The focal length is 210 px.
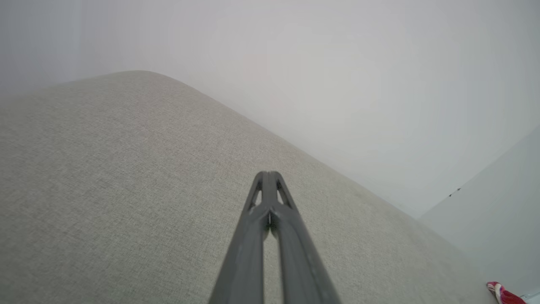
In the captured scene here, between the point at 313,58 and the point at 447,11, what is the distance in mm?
328

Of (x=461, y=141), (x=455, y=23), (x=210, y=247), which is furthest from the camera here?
(x=461, y=141)

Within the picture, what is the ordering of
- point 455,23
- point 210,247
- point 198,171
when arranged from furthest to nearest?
point 455,23, point 198,171, point 210,247

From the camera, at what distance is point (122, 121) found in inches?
10.95

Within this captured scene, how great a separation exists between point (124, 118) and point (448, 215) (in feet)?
3.838

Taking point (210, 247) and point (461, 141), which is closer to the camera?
point (210, 247)

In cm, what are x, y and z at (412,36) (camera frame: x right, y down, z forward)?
(36.2, -27.3, 50.9)

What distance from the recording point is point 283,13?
1.715 feet

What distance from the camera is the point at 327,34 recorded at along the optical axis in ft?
1.756

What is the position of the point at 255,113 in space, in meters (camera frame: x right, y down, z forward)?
(-0.044, -0.100, 0.660)

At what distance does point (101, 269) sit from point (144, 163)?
11.4cm

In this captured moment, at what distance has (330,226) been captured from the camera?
30.4 cm

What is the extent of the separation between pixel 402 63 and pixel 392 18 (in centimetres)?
11.8

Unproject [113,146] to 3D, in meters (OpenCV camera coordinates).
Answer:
(-0.182, 0.002, 0.236)

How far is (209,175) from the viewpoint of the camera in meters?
0.269

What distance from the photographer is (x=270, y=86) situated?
0.618m

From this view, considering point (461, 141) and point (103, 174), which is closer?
point (103, 174)

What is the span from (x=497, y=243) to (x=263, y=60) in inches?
52.79

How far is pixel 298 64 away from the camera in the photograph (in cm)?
58.1

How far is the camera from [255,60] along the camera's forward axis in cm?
58.8

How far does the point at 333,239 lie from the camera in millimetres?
286

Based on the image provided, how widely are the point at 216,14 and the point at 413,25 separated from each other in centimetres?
50.2
